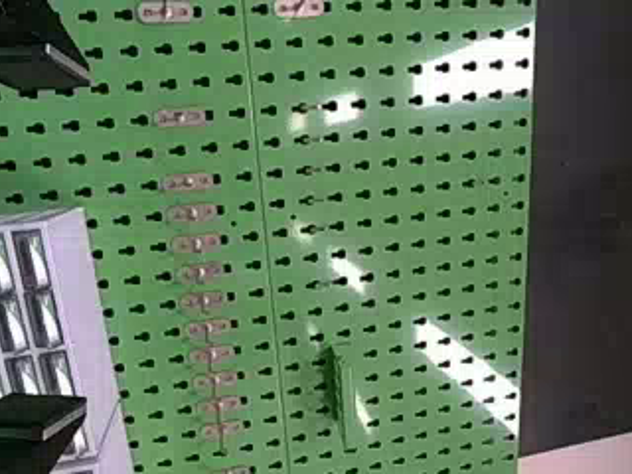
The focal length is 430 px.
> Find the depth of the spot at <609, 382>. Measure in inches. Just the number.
41.2
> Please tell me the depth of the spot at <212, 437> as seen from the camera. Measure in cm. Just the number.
75.5
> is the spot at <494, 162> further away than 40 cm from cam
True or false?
true
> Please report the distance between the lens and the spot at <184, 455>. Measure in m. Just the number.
0.751
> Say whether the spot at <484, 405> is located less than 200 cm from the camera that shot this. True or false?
true
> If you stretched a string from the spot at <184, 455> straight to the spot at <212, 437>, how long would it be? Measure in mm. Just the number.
60
